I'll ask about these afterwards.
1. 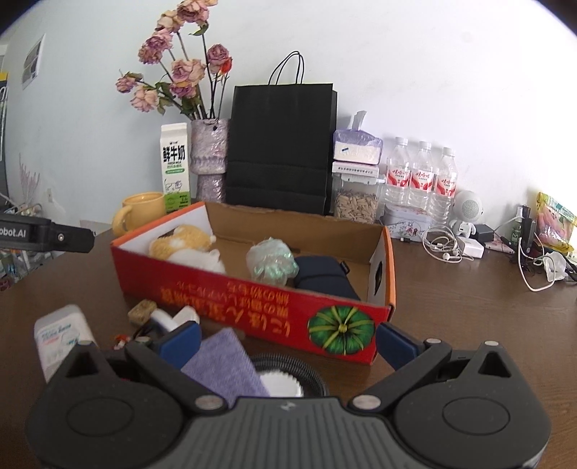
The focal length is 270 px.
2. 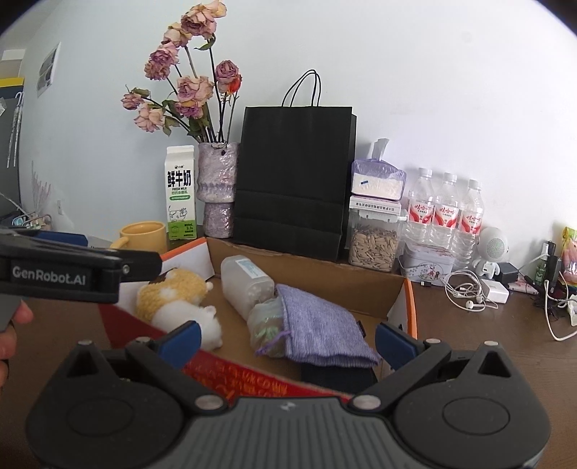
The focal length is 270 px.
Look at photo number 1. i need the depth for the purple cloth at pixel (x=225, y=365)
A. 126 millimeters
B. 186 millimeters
B.
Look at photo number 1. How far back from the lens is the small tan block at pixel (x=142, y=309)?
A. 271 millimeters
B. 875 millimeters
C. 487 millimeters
A.
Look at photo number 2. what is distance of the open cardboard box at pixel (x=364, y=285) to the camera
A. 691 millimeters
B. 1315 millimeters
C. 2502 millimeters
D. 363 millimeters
D.
